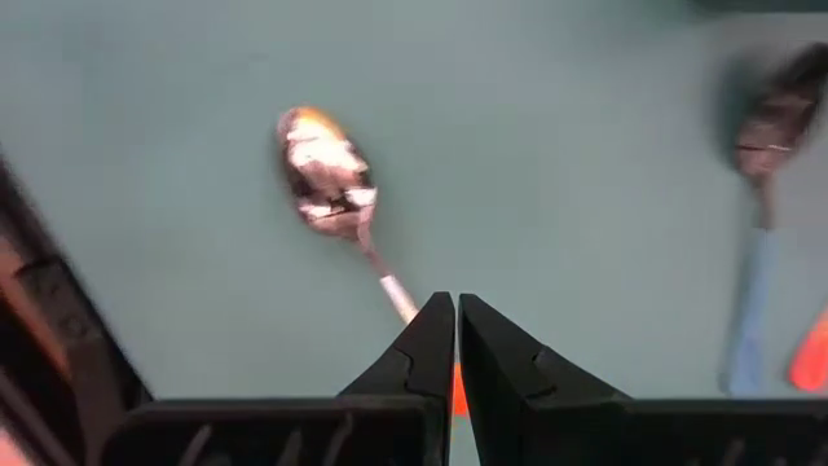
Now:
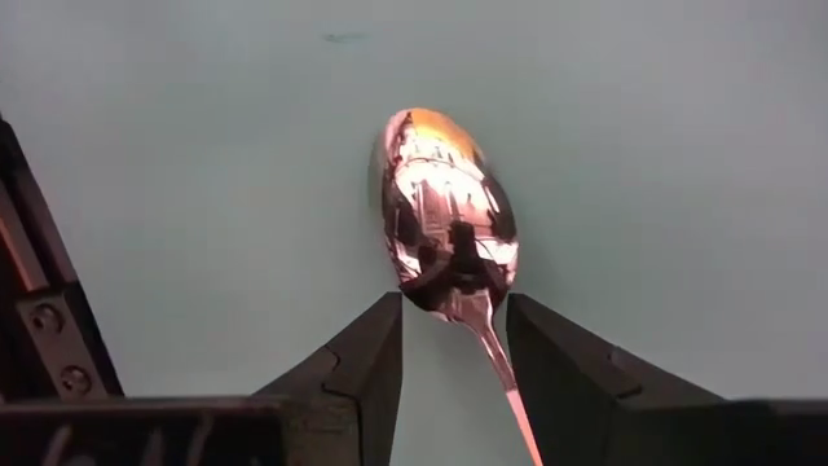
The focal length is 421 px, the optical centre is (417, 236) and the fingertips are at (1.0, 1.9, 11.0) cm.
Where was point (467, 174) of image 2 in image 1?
[339, 148]
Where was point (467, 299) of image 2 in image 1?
[342, 218]
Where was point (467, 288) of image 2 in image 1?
[343, 213]
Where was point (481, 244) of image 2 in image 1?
[353, 191]
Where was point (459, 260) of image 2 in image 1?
[340, 202]
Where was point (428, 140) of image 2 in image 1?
[310, 128]
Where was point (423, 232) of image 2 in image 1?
[314, 188]
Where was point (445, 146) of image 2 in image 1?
[322, 132]
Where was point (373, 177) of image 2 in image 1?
[272, 154]
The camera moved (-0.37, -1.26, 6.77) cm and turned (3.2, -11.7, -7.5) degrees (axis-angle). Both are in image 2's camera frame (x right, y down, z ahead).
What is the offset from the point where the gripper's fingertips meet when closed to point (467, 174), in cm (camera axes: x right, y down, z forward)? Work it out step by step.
Same point in image 1: (339, 148)
Lens distortion: small
Corrected for the turn = (339, 148) rotated by (-3.2, 11.7, 7.5) degrees = (436, 170)
Shift in x = 436 − 467 = -31 px
Pixels from centre = 436 − 417 = 19 px
Depth = (focal length × move right − pixels from centre × move ahead) ÷ shift = (421 × (-0.37) − 19 × 6.77) ÷ (-31) = (-155.77 − 128.63) ÷ (-31) = -284.4 ÷ (-31) = 9.2 cm
Right of the camera = (x − centre x) × depth ÷ focal length = (467 − 417) × 9.2 ÷ 421 = 1.1 cm
Down from the camera = (y − centre y) × depth ÷ focal length = (174 − 236) × 9.2 ÷ 421 = -1.4 cm
Offset = (right, down, depth) − fingertips = (1.1, -1.4, 9.2) − (1.0, 1.9, 11.0) = (0.1, -3.3, -1.8) cm
If I closed now, would that point be between the fingertips? no
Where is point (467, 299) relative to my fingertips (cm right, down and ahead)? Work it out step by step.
Same point in image 1: (342, 218)
Lens distortion: small
Corrected for the turn = (342, 218) rotated by (-3.2, 11.7, 7.5) degrees = (430, 238)
Shift in y = 238 − 299 = -61 px
Pixels from centre = 238 − 236 = 2 px
Depth = (focal length × move down − pixels from centre × move ahead) ÷ shift = (421 × (-1.26) − 2 × 6.77) ÷ (-61) = (-530.46 − 13.54) ÷ (-61) = -544 ÷ (-61) = 8.9 cm
Right of the camera = (x − centre x) × depth ÷ focal length = (467 − 417) × 8.9 ÷ 421 = 1.1 cm
Down from the camera = (y − centre y) × depth ÷ focal length = (299 − 236) × 8.9 ÷ 421 = 1.3 cm
Offset = (right, down, depth) − fingertips = (1.1, 1.3, 8.9) − (1.0, 1.9, 11.0) = (0.1, -0.6, -2.1) cm
If I closed now, would that point be between the fingertips? maybe
